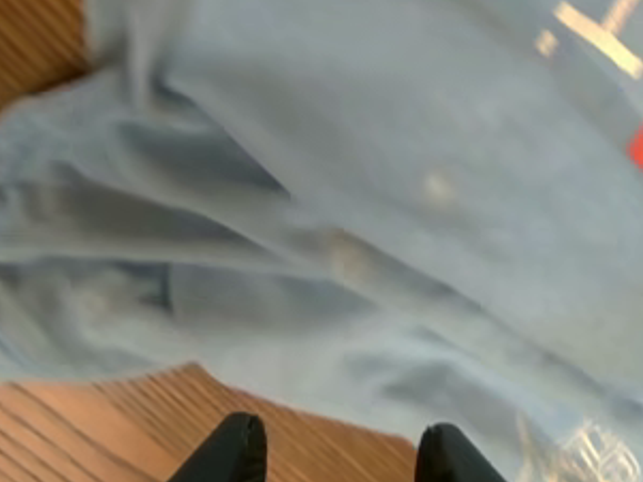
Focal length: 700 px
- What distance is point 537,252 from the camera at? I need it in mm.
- The depth is 225 mm.
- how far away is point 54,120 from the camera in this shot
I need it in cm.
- Roughly 21.0 cm from the viewpoint.
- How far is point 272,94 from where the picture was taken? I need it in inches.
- Somewhere near 8.2 in.
